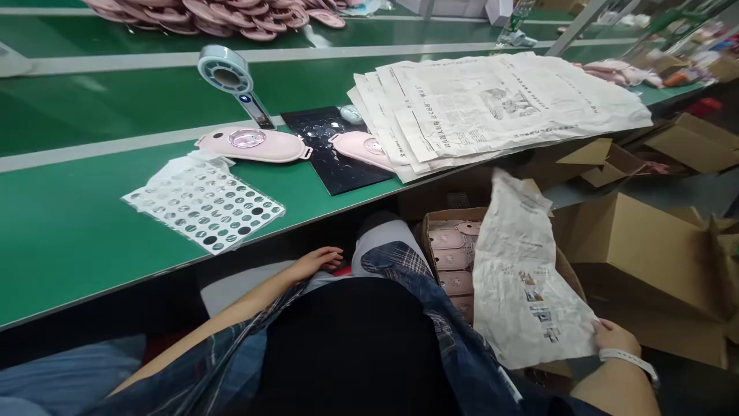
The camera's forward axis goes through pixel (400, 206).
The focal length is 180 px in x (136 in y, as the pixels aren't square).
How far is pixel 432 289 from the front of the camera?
325mm

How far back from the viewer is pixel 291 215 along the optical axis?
312mm

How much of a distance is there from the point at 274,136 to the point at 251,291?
0.377 metres

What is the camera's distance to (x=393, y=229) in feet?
1.686

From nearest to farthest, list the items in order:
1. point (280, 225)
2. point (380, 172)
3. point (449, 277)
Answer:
point (280, 225) < point (380, 172) < point (449, 277)

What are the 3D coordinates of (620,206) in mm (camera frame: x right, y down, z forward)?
(1119, 3, 914)

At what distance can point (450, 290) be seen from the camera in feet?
1.993

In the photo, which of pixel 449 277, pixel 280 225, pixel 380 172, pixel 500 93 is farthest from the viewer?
pixel 449 277

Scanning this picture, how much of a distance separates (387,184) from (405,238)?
0.754ft

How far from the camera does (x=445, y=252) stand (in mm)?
675

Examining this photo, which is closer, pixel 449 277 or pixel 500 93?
pixel 500 93

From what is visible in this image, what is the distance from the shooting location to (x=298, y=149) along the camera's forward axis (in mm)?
354

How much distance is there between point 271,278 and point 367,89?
578 mm

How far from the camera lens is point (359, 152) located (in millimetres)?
349

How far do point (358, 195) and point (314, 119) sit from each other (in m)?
0.264

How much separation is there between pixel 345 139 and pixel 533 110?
408 millimetres

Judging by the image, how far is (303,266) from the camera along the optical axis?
382 mm

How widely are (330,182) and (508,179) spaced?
1.439ft

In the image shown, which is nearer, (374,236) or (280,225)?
(280,225)

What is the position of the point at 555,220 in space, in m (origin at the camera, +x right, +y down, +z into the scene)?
(1.064, 0.132, 1.235)

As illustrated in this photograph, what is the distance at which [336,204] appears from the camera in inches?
13.11

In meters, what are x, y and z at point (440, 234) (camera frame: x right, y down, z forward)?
(0.154, 0.146, 0.701)
